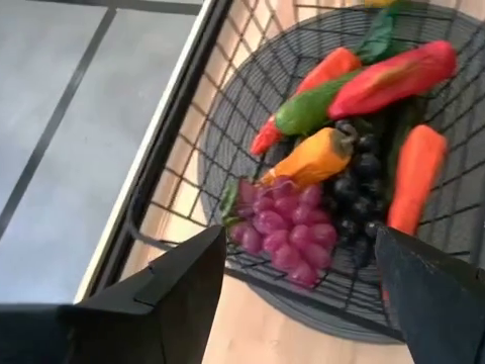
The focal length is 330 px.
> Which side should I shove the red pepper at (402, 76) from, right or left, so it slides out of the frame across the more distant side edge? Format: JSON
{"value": "right"}
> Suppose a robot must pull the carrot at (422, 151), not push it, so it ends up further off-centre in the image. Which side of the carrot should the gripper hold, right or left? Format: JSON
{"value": "right"}
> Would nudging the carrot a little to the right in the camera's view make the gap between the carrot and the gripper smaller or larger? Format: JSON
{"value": "larger"}
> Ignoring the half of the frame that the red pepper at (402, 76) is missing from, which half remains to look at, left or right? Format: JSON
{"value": "right"}
